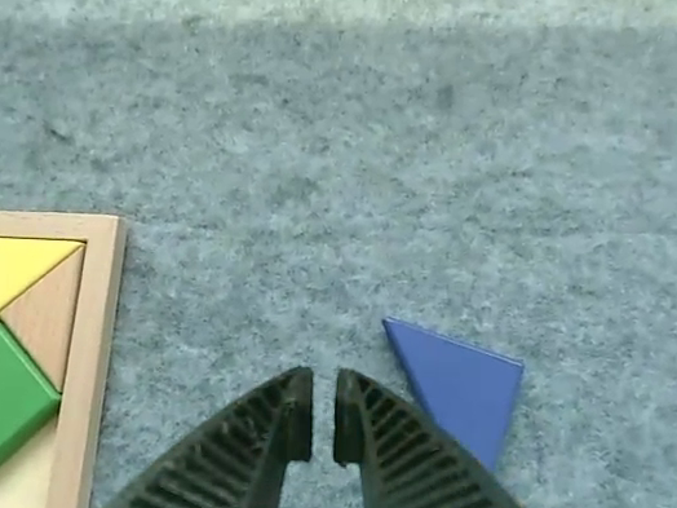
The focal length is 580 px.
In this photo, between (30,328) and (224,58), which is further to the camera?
(224,58)

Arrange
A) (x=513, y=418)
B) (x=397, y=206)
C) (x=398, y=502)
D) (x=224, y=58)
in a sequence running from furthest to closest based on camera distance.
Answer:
1. (x=224, y=58)
2. (x=397, y=206)
3. (x=513, y=418)
4. (x=398, y=502)

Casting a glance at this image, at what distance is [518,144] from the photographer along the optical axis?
21.1 centimetres

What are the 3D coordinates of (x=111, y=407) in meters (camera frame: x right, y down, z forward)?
(-0.075, 0.051, 0.194)

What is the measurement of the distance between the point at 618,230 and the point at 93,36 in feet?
0.689

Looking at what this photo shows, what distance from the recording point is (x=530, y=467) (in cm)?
18.1

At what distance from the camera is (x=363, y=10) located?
0.231 meters

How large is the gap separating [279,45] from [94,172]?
0.276 ft

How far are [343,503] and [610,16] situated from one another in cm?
20.2

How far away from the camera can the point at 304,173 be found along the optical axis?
213 millimetres

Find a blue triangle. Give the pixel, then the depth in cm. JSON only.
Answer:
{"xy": [459, 384], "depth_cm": 18.0}

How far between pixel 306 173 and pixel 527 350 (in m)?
0.099

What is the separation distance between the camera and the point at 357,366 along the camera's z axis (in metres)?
0.192

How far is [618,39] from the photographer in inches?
8.71

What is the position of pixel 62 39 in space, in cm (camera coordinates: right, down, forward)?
(-10.8, -8.4, 23.5)

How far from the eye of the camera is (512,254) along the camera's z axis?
0.657 ft

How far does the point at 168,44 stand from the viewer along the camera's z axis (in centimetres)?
23.2

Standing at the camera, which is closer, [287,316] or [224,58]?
[287,316]
